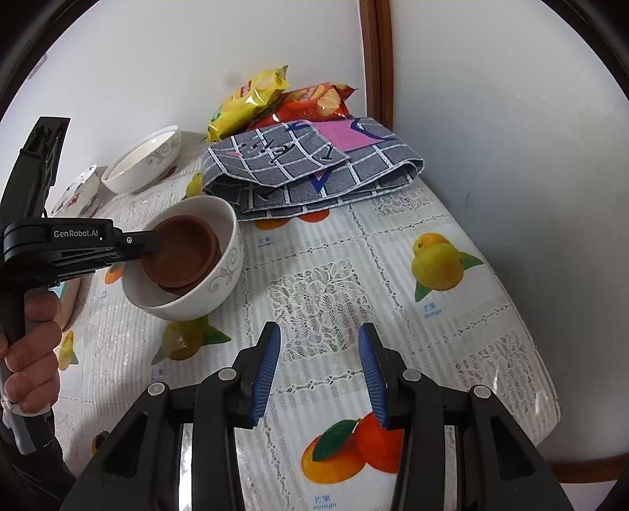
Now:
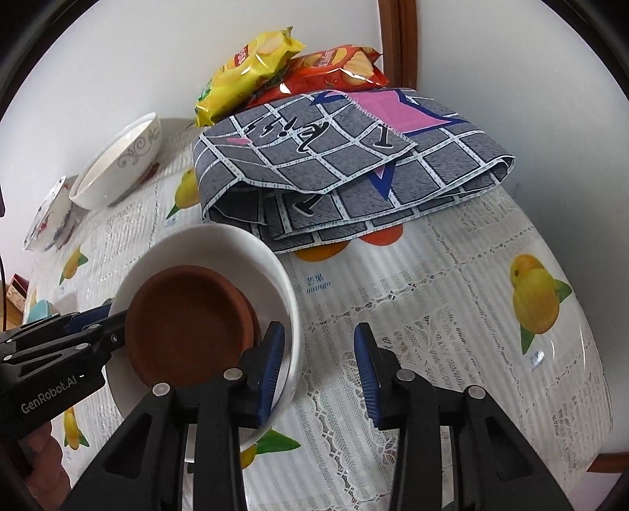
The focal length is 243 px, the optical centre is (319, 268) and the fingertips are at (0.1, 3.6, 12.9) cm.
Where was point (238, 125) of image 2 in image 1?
[235, 143]
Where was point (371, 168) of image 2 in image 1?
[310, 172]
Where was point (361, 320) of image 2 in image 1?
[287, 263]
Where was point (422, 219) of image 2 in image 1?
[344, 207]
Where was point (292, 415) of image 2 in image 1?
[230, 318]
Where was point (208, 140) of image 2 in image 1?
[213, 151]
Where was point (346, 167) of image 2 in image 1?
[296, 172]
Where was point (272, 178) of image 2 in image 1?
[244, 175]
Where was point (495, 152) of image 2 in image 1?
[404, 157]
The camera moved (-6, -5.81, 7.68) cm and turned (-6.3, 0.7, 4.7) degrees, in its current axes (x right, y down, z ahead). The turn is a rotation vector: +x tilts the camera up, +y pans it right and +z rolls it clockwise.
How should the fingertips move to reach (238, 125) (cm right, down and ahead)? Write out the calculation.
Same point in image 1: (235, 143)
Lens distortion: too large to triangulate
Depth by eye ≈ 21.1 cm
Right of the camera ≈ -8.5 cm
Down from the camera ≈ -14.9 cm
From the fingertips = (right, down, depth) − fingertips = (-8.5, -14.9, 21.1) − (0.1, 3.6, 12.9) = (-8.6, -18.5, 8.2) cm
Between the fingers? no
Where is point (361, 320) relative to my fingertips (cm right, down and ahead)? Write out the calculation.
Same point in image 1: (287, 263)
Lens distortion: small
Corrected for the turn = (287, 263) rotated by (6.3, -0.7, -4.7) degrees = (282, 239)
Shift in y = 239 − 320 = -81 px
Pixels from centre = 239 − 268 = -29 px
Depth = (focal length × move down − pixels from centre × move ahead) ÷ shift = (243 × (-5.81) − (-29) × 7.68) ÷ (-81) = (-1411.83 − (-222.72)) ÷ (-81) = -1189.11 ÷ (-81) = 14.7 cm
Right of the camera ≈ 2.6 cm
Down from the camera ≈ 3.3 cm
From the fingertips = (right, down, depth) − fingertips = (2.6, 3.3, 14.7) − (0.1, 3.6, 12.9) = (2.5, -0.3, 1.8) cm
Between the fingers? no
